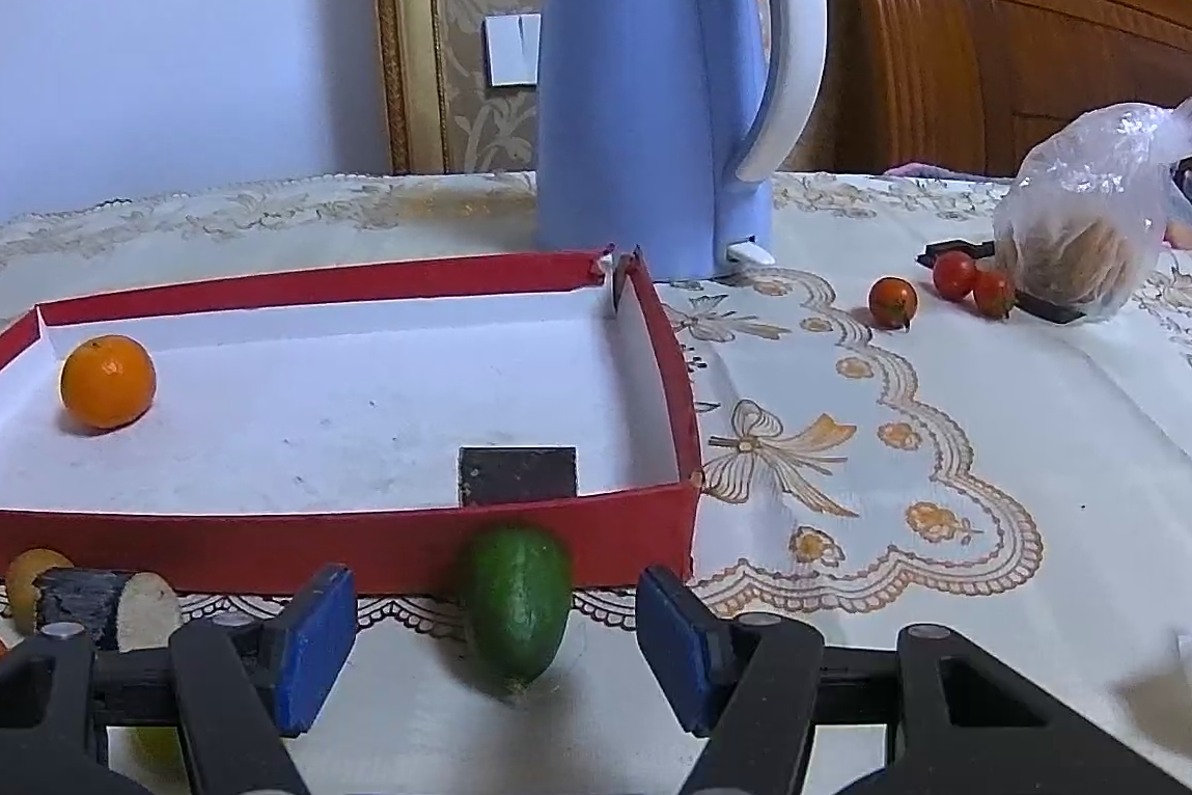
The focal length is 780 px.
(1) Does the green fruit seen at (514, 573) have a width smaller than 50 mm?
(A) Yes
(B) No
Solution: A
(2) Relative to the plastic bag seen at (1084, 212), which way is the green fruit seen at (514, 573) in the photo: right or left?
(A) right
(B) left
Solution: B
(3) To get to the small yellow fruit seen at (24, 573) in this view, which way must the plastic bag seen at (1084, 212) slide, left or right?
(A) left
(B) right
Solution: A
(4) which direction does the tray seen at (317, 409) need to be dragged to reach the plastic bag seen at (1084, 212), right or left?
(A) right
(B) left
Solution: A
(5) To reach the green fruit seen at (514, 573), which vertical direction in the picture must the plastic bag seen at (1084, 212) travel?
(A) up
(B) down
Solution: B
(6) Seen from the camera, does the small yellow fruit seen at (24, 573) appear farther or closer than the tray seen at (317, 409)?
(A) closer
(B) farther
Solution: A
(7) For the green fruit seen at (514, 573) to reach the tray seen at (317, 409), which vertical direction in the image does it need to move?
(A) down
(B) up
Solution: B
(8) Vertically in the image, from the tray seen at (317, 409) to the small yellow fruit seen at (24, 573): up or down?
(A) down
(B) up
Solution: A
